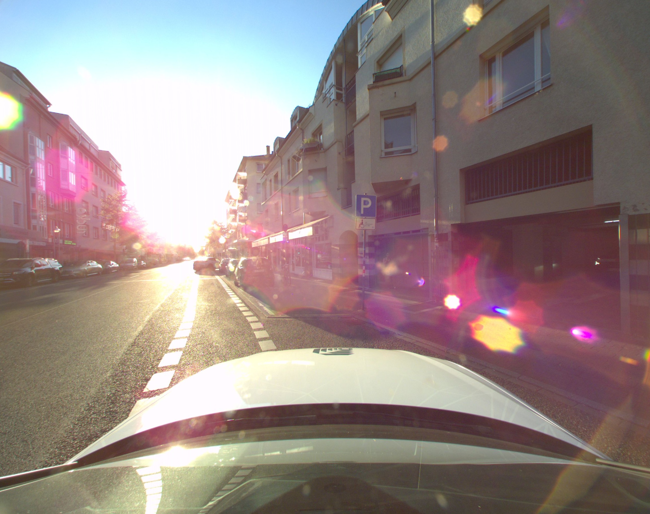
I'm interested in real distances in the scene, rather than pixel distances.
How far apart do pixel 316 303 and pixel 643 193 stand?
7.47 meters

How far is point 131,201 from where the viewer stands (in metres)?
32.6

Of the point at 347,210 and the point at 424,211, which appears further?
the point at 347,210

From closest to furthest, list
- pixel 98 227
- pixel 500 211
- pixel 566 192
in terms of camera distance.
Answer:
pixel 566 192
pixel 500 211
pixel 98 227

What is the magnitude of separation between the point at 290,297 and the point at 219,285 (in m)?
6.74

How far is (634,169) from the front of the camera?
412cm

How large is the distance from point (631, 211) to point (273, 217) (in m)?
22.9

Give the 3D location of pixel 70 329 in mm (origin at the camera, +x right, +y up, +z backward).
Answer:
(-5716, -1609, -5373)

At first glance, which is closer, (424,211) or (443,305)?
(443,305)

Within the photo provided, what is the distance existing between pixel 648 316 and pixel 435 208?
4.61 meters

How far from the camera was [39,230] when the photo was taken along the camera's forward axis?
22306 mm

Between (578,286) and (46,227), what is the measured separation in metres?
39.3

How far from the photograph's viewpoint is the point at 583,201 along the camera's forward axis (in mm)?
4787

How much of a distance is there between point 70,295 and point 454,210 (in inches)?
604

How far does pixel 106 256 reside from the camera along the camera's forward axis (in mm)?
39072

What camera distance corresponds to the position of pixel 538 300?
710cm

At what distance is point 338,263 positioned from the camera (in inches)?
512

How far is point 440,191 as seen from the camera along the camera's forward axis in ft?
24.4

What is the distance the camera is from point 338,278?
1306cm

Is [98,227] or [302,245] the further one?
[98,227]

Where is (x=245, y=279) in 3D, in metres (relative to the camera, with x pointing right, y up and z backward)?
(-4.09, -1.16, -11.77)

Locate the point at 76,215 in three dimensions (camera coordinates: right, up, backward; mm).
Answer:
(-30658, 4801, -29424)

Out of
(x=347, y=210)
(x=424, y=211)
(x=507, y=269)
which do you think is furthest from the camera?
(x=347, y=210)
